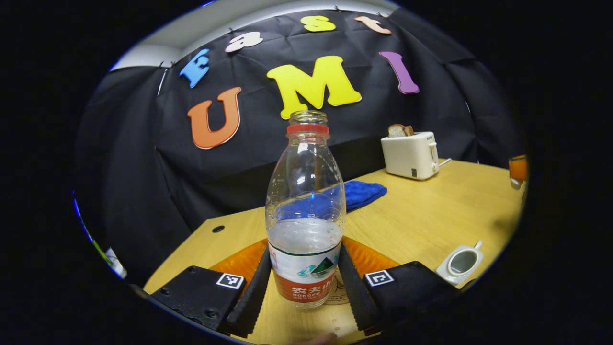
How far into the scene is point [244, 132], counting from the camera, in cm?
about 54 cm
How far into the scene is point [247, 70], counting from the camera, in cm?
about 50 cm
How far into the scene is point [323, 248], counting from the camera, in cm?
about 9 cm
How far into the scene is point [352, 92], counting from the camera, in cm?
about 50 cm
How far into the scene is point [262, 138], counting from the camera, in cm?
about 53 cm
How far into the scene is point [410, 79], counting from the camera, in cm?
about 46 cm
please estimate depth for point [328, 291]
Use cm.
about 11 cm
